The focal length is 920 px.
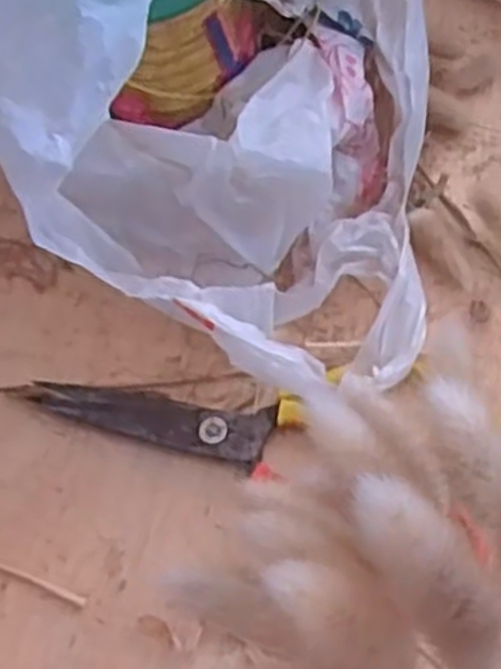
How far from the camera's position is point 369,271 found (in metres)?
0.41

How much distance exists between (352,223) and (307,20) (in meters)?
0.11

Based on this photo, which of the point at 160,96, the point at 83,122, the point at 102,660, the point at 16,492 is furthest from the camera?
the point at 160,96

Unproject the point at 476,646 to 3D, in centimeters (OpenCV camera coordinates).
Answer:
(4.5, 6.1, 18.3)

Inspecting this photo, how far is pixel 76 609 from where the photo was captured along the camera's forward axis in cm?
37.9

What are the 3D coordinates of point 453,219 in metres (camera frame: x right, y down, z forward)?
(0.098, -0.055, 0.435)

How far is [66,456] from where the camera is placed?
0.41 m

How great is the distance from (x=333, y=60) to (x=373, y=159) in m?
0.05

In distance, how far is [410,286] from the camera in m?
0.39

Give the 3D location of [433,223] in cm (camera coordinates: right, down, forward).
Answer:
(8.6, -5.2, 42.5)

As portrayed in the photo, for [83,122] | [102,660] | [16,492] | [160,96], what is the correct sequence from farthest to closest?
[160,96], [16,492], [102,660], [83,122]

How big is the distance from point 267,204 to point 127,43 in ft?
0.31

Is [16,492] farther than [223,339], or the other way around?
[16,492]

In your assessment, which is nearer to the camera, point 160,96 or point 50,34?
point 50,34

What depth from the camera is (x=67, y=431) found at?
1.351ft

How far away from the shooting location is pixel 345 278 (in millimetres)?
424

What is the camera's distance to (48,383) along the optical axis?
419 millimetres

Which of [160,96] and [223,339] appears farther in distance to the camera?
[160,96]

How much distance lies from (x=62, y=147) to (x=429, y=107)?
0.20 metres

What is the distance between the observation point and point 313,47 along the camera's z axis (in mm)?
436

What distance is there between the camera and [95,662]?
368 millimetres

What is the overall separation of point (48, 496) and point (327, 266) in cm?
15.5

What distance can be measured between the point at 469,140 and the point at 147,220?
17.0 cm
